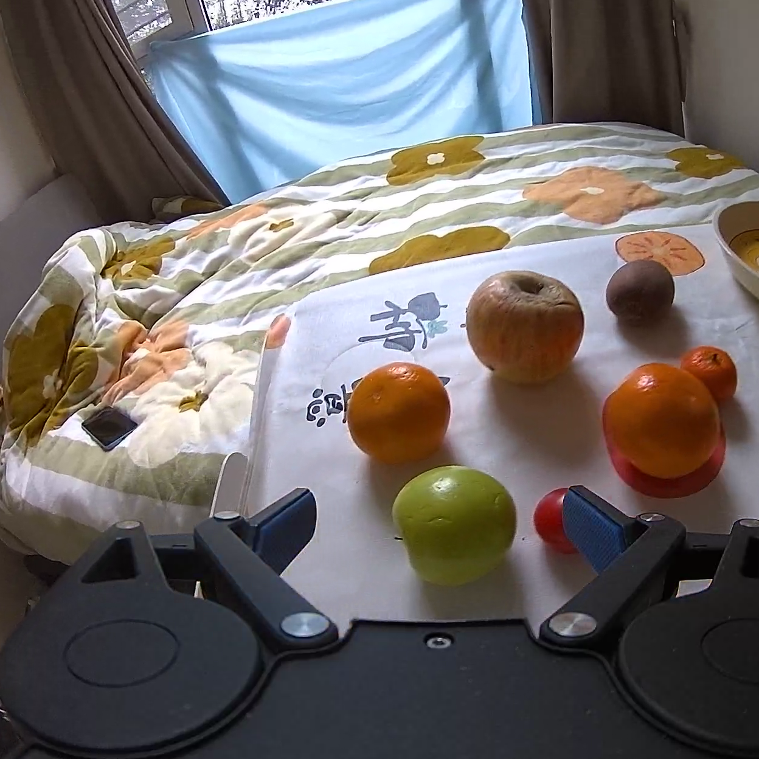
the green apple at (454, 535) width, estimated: 5.0cm
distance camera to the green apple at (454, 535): 18.0cm
